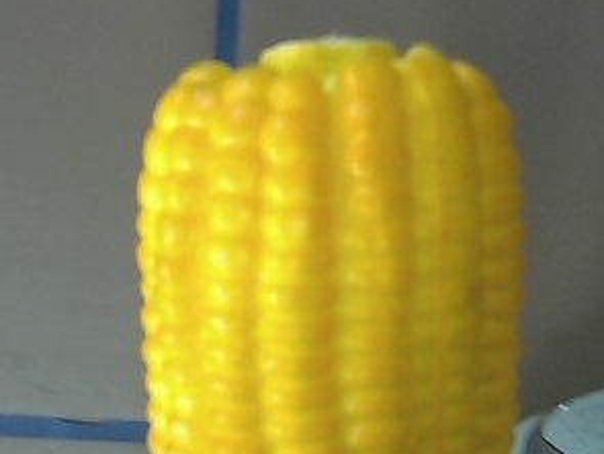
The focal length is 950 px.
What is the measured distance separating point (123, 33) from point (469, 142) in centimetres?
30.7

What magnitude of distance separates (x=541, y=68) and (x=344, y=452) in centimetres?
32.2

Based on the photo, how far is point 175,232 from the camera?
12.2 cm

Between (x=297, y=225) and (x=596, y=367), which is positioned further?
(x=596, y=367)

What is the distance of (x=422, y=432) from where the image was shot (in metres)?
0.122

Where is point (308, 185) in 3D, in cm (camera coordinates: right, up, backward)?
(0.1, 0.5, -11.7)

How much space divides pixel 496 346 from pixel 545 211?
296 millimetres

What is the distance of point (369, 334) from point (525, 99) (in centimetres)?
31.4

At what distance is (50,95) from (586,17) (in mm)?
232

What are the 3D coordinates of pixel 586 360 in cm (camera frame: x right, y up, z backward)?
(12.3, -5.8, -41.4)

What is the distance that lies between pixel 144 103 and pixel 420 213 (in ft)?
0.994

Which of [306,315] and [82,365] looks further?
[82,365]

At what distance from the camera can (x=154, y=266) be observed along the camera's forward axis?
12.7cm

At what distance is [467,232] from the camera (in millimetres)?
122

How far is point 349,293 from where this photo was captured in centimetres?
11.7

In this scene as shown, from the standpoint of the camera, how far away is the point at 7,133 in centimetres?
40.4

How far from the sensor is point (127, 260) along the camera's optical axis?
16.02 inches

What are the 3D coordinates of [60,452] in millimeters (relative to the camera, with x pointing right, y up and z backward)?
(-106, -99, -407)

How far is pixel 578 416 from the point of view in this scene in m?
0.392

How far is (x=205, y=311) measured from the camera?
12.0 centimetres

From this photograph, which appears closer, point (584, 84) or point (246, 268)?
point (246, 268)
